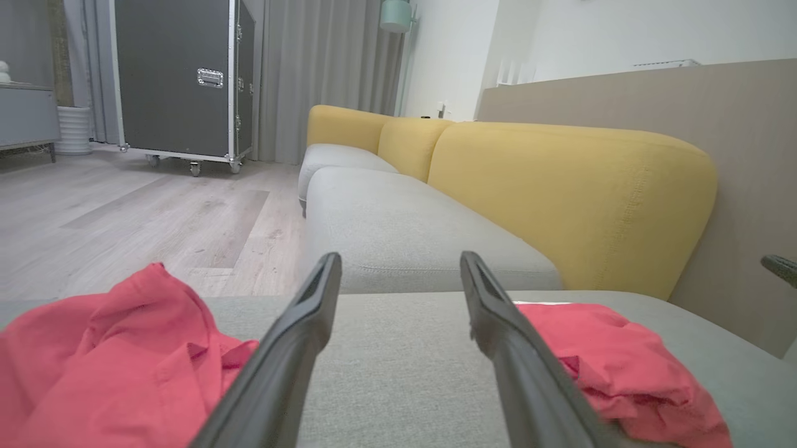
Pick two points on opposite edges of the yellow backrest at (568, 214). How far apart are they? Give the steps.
Real size: about 41.4 cm
Edges: (561, 277), (578, 128)
Size in the image = sqrt((578 - 561)^2 + (277 - 128)^2) = 150 px
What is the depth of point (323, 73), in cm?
313.7
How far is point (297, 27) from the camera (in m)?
2.932
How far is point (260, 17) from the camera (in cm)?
282.2
